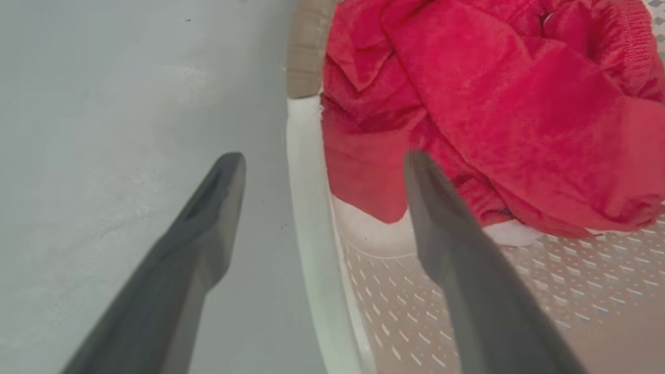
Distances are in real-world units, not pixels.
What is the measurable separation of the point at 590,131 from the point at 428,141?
3.77 inches

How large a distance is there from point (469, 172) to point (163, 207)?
203 millimetres

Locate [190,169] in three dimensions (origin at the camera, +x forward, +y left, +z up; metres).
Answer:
(0.253, 0.089, 0.011)

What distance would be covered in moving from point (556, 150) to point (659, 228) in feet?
0.372

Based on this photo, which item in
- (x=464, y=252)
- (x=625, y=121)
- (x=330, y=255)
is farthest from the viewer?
(x=625, y=121)

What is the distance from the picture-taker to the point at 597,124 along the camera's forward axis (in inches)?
9.28

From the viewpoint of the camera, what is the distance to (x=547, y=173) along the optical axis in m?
0.251

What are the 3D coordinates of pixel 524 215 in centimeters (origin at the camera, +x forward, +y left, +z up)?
(27.9, -13.1, -1.9)

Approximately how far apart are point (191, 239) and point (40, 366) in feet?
0.895

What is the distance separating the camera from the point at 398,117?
24.7 cm

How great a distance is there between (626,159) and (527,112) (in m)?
0.061

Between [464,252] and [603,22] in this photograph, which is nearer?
[464,252]

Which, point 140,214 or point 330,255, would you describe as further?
point 140,214

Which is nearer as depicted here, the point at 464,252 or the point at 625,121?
the point at 464,252

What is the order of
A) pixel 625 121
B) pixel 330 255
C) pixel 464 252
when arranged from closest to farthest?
pixel 464 252, pixel 330 255, pixel 625 121

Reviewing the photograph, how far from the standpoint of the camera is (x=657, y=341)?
21.9 centimetres

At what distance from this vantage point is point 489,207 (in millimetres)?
278

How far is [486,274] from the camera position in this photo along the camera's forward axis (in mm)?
68

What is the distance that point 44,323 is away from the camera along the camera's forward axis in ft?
0.874

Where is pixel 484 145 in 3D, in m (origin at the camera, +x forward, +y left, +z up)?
(0.255, -0.097, 0.026)

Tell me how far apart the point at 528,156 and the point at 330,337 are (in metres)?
0.179

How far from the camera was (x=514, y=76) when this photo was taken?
0.242 metres

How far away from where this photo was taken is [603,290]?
256 mm
